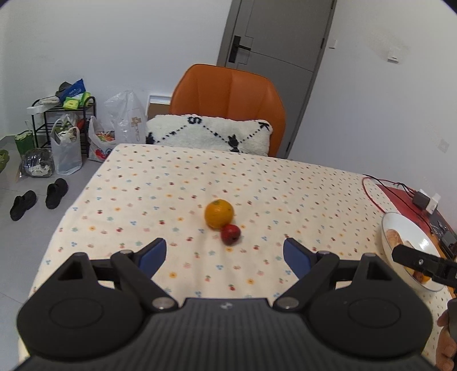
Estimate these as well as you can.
Question: Does a 2 inches opening suffice to grasp the small red fruit at pixel (x=230, y=232) across its width? Answer yes or no.
Answer: Yes.

Question: How far is the small red fruit at pixel (x=230, y=232) from where the picture was taken in inches?
Answer: 10.0

Question: Straight-line distance, the small red fruit at pixel (x=230, y=232) to the white pillow at pixel (x=186, y=130) in inches?
Answer: 20.3

Question: camera to the white pillow at pixel (x=186, y=130) distance pls
Give it in inches.
Answer: 26.8

